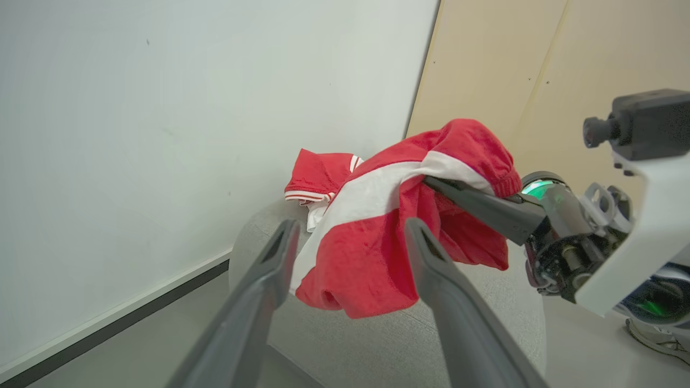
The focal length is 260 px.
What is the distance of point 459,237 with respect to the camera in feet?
0.699

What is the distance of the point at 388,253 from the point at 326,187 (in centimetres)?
28.7

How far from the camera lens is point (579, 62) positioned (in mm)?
1127

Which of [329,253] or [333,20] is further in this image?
[333,20]

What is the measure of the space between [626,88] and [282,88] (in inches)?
57.85

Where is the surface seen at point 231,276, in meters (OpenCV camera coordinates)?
(-0.227, 0.142, 0.520)

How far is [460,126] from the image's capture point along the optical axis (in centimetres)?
19.9

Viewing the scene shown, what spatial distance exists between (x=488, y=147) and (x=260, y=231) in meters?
0.398

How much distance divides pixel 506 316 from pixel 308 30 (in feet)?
2.664

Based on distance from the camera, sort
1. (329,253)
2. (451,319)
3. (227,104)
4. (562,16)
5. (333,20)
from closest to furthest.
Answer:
(451,319)
(329,253)
(227,104)
(333,20)
(562,16)

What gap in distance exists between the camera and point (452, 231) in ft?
0.703

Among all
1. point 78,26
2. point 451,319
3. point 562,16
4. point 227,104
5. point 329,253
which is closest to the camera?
point 451,319

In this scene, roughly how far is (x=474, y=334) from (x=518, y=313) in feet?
1.321

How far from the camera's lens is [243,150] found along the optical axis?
695 mm

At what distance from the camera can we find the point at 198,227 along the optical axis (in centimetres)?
66.5

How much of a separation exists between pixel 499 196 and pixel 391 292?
105 millimetres

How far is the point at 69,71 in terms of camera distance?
364 mm

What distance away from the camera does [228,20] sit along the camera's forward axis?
0.534m

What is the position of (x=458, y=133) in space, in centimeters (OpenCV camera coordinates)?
(8.5, -5.5, 19.6)

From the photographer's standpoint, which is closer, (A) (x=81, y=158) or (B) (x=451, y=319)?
(B) (x=451, y=319)

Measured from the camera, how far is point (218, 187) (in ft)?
2.207

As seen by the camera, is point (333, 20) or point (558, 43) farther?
point (558, 43)

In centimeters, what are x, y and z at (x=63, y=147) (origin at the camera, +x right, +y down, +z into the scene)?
(-44.5, -9.2, 39.0)
